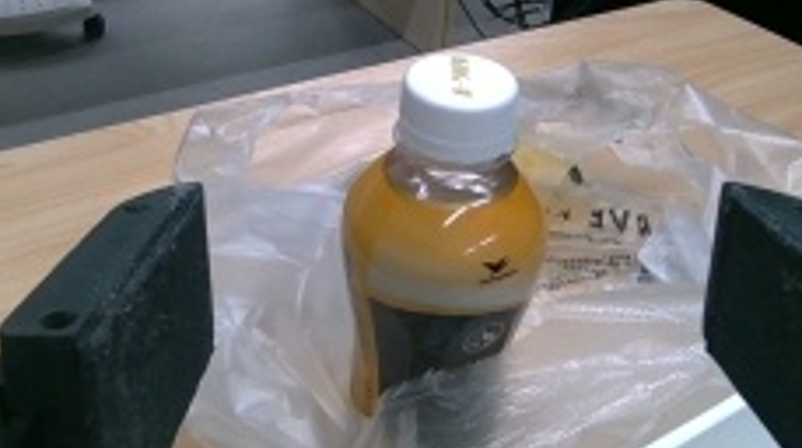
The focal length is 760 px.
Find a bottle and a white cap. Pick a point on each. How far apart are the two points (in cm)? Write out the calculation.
Bottle: at (443, 211), depth ≈ 19.6 cm
White cap: at (457, 103), depth ≈ 18.4 cm
Difference in the image plane ≈ 2.7 cm
Depth difference = 19.6 − 18.4 = 1.2 cm
Distance = √(difference in the image plane² + depth difference²) = √(2.7² + 1.2²) = 3.0 cm
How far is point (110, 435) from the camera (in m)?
0.07
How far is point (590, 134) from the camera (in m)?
0.36
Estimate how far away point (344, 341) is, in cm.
24.8
